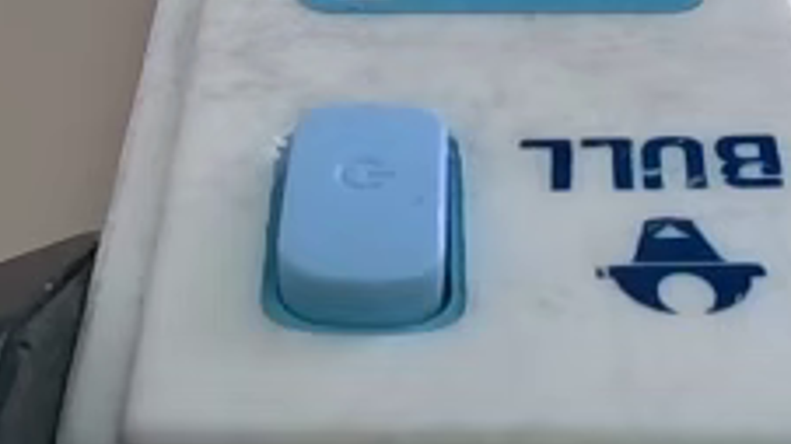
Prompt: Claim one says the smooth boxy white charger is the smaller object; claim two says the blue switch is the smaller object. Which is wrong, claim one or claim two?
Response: Claim one

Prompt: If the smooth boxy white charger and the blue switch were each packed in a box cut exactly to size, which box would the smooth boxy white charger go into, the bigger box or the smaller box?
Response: The bigger box

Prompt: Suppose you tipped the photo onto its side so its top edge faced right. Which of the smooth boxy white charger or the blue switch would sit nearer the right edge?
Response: The blue switch

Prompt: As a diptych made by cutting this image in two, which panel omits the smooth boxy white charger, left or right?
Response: Left

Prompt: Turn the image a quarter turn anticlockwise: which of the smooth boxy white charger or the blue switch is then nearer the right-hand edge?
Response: The smooth boxy white charger

